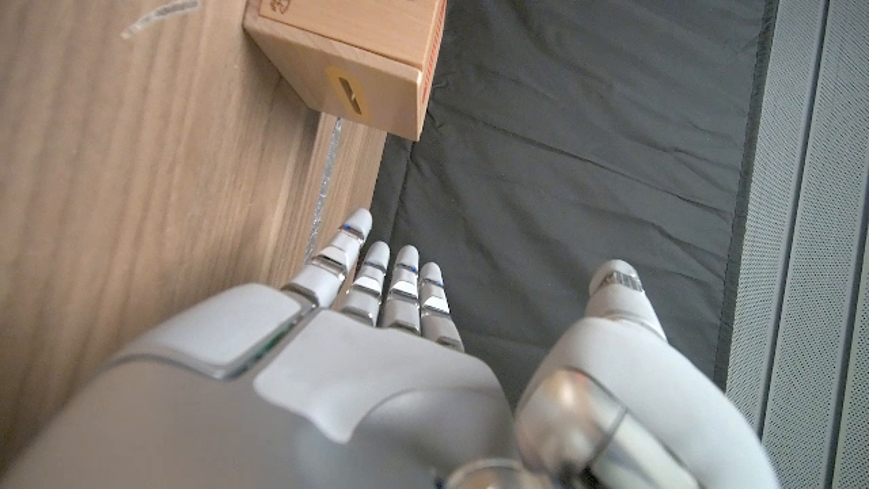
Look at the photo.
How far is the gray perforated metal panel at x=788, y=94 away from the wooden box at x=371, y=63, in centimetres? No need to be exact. 205 centimeters
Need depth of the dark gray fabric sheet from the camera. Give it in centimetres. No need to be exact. 65 centimeters
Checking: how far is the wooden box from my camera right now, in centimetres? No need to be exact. 15 centimeters
